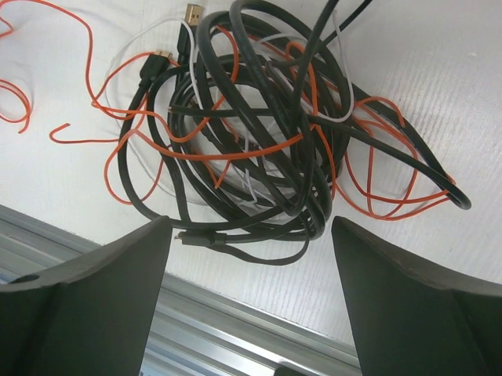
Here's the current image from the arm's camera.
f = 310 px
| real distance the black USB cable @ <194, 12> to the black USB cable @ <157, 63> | 42 millimetres |
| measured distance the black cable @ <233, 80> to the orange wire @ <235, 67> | 8 millimetres |
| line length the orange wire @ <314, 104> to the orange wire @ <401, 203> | 88 millimetres |
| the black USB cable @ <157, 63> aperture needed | 15 millimetres |
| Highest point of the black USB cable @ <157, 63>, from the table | 18 millimetres |
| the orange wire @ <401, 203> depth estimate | 202 millimetres |
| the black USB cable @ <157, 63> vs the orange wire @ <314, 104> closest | the orange wire |
